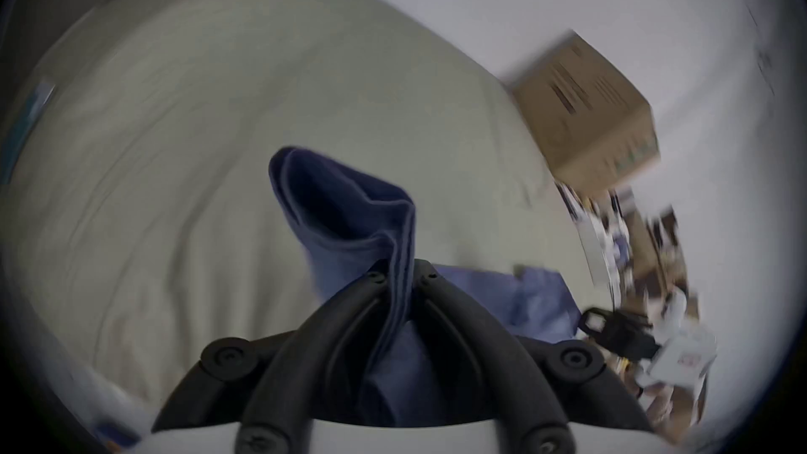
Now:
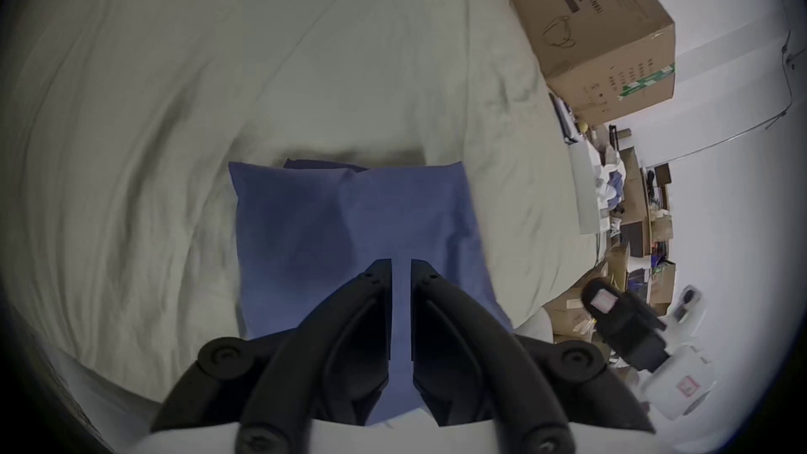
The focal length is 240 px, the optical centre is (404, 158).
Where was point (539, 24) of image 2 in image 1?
[542, 125]
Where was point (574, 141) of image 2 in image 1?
[580, 218]
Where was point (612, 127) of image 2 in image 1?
[612, 192]
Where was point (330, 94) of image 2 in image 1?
[440, 217]
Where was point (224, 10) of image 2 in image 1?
[368, 158]
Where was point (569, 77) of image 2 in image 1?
[569, 165]
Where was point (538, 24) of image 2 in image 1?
[541, 125]
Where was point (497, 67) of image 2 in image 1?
[518, 176]
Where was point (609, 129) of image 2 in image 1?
[610, 195]
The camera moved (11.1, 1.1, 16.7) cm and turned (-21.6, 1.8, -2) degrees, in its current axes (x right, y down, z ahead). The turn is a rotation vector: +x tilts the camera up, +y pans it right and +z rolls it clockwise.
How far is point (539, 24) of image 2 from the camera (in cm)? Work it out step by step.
Match in image 1: (542, 125)
Lens distortion: too large to triangulate
Depth ≈ 69.2 cm
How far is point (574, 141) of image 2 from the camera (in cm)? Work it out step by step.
Match in image 1: (580, 218)
Lens distortion: too large to triangulate
Depth ≈ 63.4 cm
